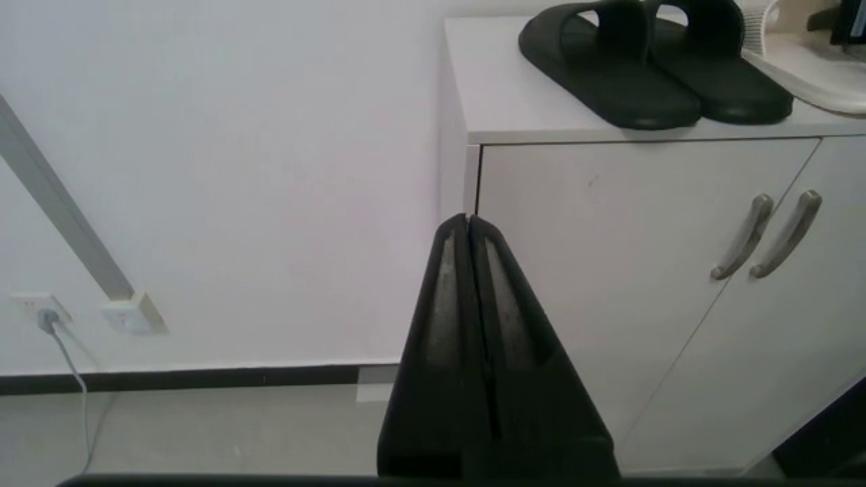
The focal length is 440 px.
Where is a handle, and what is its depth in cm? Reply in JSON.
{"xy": [809, 202], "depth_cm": 33.2}
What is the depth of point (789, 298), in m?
0.428
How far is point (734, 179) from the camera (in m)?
0.325
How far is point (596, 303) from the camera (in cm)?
41.0
